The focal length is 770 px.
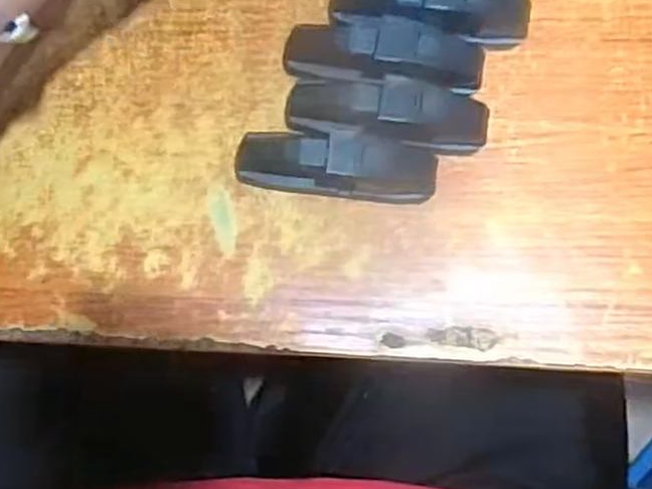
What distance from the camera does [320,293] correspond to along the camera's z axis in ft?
0.977

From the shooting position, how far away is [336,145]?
28.6cm

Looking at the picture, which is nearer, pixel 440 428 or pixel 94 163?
pixel 94 163

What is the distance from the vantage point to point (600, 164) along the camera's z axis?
12.13 inches

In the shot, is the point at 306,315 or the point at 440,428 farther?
the point at 440,428

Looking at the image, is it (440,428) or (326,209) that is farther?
(440,428)

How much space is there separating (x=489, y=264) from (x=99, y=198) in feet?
0.505

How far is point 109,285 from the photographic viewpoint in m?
0.291

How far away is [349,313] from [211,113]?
0.320 feet

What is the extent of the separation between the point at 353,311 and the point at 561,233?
83 millimetres

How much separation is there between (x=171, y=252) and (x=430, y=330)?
104mm

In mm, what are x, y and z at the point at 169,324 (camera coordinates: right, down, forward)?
(-61, 31, 293)

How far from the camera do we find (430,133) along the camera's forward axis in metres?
0.294

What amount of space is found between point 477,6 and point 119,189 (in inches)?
6.01

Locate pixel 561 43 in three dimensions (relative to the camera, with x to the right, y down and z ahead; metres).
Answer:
(0.091, -0.078, 0.316)

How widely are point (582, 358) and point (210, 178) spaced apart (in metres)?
0.156

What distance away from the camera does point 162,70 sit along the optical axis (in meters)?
0.310

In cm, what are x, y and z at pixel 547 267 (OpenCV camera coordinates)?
(8.2, 0.9, 29.9)

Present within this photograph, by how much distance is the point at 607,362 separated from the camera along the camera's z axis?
295mm

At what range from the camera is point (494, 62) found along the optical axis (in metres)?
0.314

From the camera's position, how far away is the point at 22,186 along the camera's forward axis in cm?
29.8
